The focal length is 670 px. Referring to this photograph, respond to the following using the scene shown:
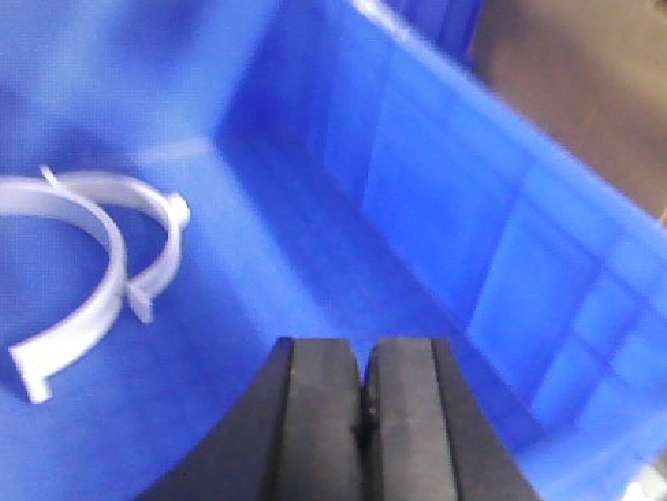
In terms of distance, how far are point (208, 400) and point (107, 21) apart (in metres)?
0.259

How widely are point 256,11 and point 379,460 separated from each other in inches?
18.44

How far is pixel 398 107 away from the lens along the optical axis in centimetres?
44.9

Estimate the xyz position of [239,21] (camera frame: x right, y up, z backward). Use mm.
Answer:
(-71, 174, -499)

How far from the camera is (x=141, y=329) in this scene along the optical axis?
1.398 feet

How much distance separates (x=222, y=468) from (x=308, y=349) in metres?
0.031

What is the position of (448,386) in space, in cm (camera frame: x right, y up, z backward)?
(1.7, -2.0, -10.0)

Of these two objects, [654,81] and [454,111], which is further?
[654,81]

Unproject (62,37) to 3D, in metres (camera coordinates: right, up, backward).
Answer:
(-0.180, 0.141, -0.441)

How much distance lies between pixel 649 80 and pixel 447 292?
0.230 m

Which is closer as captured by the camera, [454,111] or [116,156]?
[454,111]

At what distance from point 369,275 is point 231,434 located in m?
0.398

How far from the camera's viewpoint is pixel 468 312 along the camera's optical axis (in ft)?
1.469

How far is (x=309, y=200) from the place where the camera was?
528 millimetres

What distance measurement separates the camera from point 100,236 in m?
0.467

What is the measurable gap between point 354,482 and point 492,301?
350mm

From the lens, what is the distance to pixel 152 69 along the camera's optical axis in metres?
0.491

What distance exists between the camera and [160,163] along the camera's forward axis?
53.2cm

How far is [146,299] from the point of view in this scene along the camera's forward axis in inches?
16.69

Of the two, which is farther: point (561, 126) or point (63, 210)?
point (561, 126)

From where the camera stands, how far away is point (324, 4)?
490 mm
